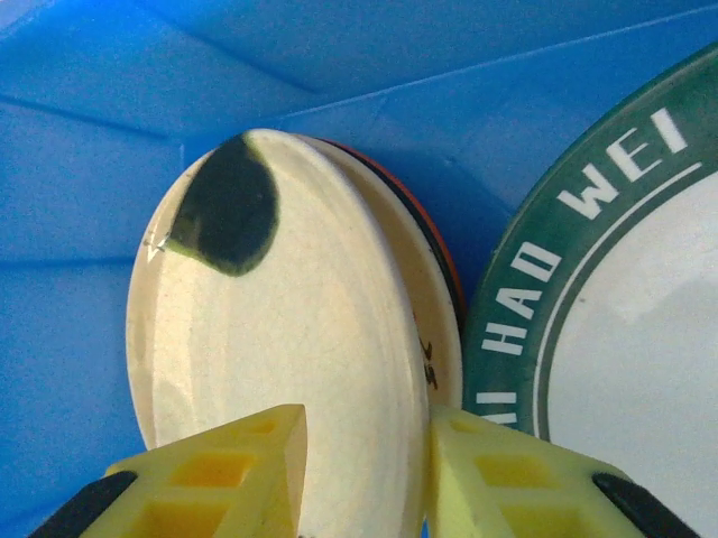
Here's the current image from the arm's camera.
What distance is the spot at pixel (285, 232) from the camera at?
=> 5.2 inches
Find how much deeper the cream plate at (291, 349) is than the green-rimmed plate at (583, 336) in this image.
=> 1.0 inches
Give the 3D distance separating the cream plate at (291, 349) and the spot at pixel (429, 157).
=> 3.2 inches
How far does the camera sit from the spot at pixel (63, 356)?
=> 6.9 inches
